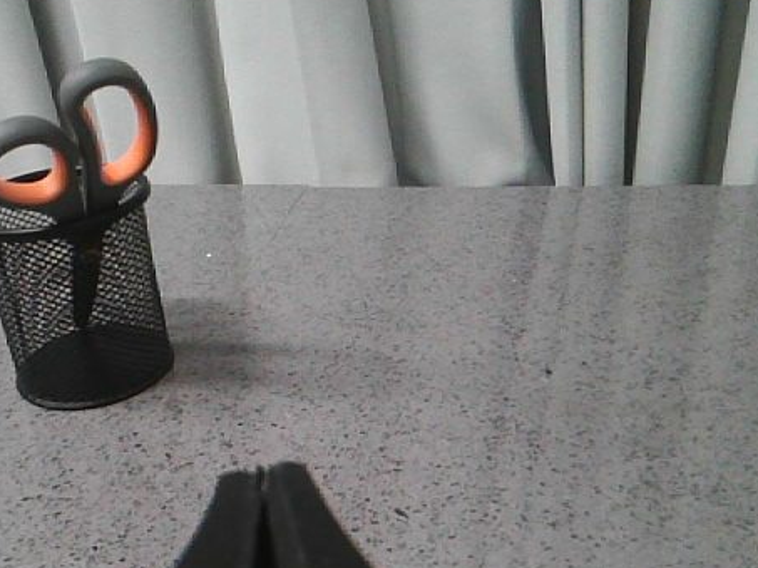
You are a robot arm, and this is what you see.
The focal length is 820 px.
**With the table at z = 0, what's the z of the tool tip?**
5.4 in

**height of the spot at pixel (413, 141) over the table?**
0.8 in

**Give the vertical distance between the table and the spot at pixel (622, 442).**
0.0 in

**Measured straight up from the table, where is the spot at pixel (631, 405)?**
0.0 in

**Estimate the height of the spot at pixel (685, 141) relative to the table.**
1.1 in

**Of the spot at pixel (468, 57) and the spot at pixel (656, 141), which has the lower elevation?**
the spot at pixel (656, 141)

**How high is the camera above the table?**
8.6 in

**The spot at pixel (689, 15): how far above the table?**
4.5 in

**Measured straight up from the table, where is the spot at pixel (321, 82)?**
3.2 in

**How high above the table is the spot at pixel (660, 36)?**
4.0 in

